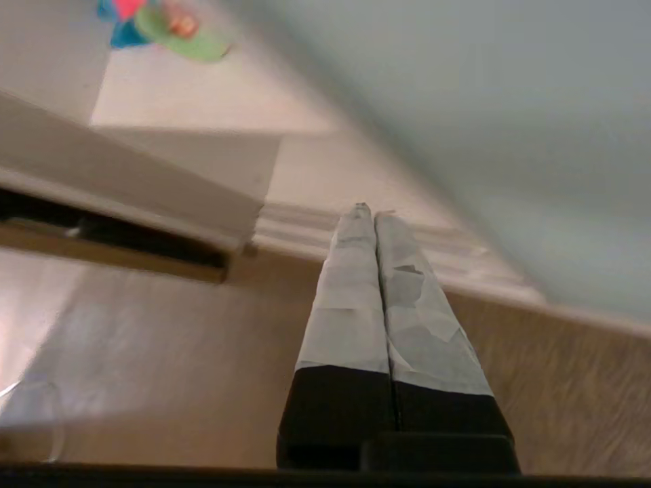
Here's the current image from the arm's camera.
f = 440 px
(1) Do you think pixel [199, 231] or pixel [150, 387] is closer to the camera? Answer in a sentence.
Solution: Between pixel [199, 231] and pixel [150, 387], the lens is nearest to pixel [199, 231].
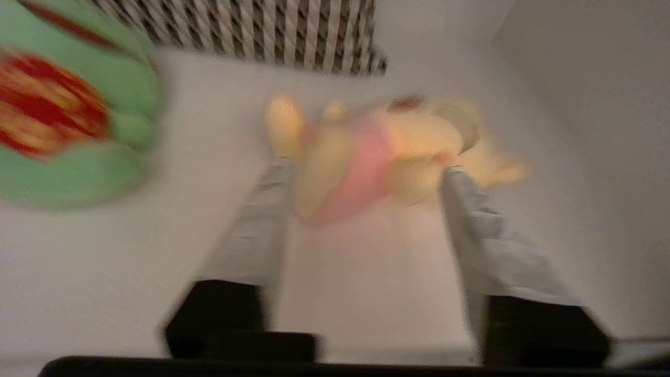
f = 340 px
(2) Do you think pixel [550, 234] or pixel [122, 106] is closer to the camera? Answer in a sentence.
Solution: Between pixel [550, 234] and pixel [122, 106], the lens is nearest to pixel [122, 106].
